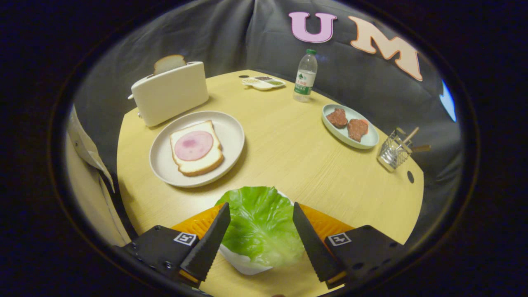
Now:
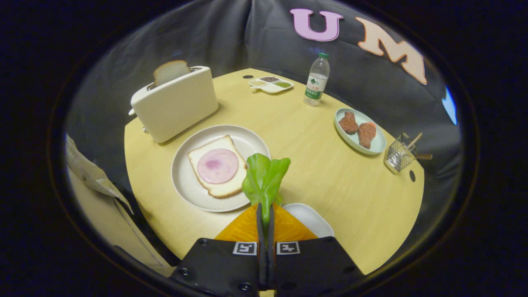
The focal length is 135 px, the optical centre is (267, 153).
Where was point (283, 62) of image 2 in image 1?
[279, 64]
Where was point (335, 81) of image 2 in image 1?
[328, 81]
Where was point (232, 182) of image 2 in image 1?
[202, 160]
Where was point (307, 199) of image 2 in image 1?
[282, 187]
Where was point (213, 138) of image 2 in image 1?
[196, 122]
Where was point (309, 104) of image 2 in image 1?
[298, 100]
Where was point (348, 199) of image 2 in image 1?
[332, 193]
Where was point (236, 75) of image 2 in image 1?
[233, 75]
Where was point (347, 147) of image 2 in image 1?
[333, 139]
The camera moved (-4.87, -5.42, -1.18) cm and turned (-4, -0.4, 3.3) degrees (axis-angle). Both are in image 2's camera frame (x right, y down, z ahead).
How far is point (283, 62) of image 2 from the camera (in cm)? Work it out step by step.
Same point in image 1: (279, 64)
Lens distortion: too large to triangulate
Depth by eye ≈ 59.7 cm
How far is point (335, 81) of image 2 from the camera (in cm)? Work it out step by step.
Same point in image 1: (328, 81)
Lens distortion: too large to triangulate
Depth by eye ≈ 49.4 cm
